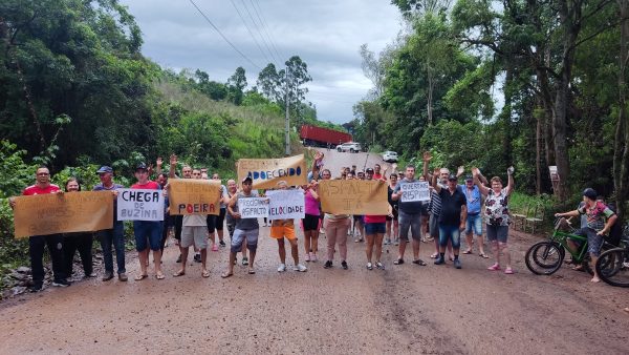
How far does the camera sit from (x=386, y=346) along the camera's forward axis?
5320 mm

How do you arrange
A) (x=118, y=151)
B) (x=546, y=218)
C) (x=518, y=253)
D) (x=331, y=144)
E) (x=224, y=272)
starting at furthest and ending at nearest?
(x=331, y=144)
(x=118, y=151)
(x=546, y=218)
(x=518, y=253)
(x=224, y=272)

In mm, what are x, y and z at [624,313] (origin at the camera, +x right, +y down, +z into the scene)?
(4619, 2024, 6828)

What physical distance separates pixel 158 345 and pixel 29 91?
12.8 m

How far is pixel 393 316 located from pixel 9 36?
14.7 meters

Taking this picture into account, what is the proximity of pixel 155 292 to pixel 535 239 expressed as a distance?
1099cm

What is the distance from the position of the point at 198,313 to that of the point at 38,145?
12993 mm

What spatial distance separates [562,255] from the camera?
8.83 m

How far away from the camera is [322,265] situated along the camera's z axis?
9.16 m

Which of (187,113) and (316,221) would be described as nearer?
(316,221)

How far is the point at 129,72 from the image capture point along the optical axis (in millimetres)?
17734

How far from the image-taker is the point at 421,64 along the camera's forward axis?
123ft

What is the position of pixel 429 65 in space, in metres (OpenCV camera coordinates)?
(8.99, -8.75, 35.88)

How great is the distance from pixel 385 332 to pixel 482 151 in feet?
74.9

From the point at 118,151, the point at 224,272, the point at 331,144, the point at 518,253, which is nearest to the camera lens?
the point at 224,272

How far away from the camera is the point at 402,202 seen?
934 centimetres

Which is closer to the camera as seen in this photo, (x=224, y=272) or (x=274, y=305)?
(x=274, y=305)

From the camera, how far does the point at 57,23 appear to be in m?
14.6

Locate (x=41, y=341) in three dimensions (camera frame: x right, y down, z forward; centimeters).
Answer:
(-325, 195, 545)

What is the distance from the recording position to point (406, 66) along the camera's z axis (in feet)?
129

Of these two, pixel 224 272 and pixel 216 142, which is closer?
pixel 224 272

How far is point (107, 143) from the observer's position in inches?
679

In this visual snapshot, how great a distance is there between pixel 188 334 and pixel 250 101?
54.0m
